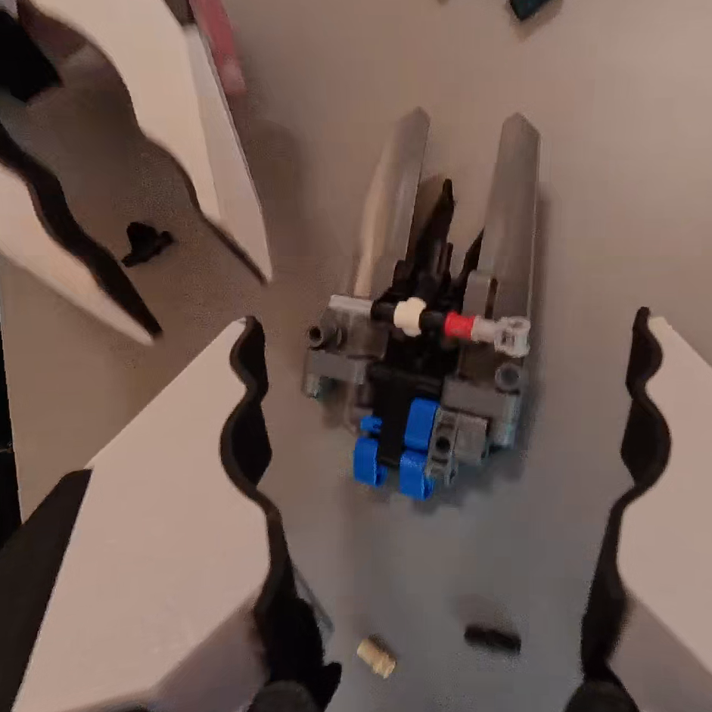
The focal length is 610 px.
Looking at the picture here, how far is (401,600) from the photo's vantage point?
0.19m

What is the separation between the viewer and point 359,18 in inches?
9.20

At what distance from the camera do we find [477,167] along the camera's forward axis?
0.20 metres

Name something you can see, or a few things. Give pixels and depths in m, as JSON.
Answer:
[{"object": "small lego sub-assembly", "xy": [427, 352], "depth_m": 0.182}]

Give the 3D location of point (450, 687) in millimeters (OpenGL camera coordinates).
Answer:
(31, -101, -178)

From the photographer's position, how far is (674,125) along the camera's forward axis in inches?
6.69

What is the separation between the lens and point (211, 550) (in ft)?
0.26

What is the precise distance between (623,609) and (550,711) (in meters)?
0.12

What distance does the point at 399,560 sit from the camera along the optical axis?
19.3 cm

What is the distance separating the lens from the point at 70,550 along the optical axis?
0.08 m

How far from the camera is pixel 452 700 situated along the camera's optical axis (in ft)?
0.58

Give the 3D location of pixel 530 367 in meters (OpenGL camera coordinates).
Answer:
(0.056, -0.004, -0.181)

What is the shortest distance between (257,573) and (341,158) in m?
0.18
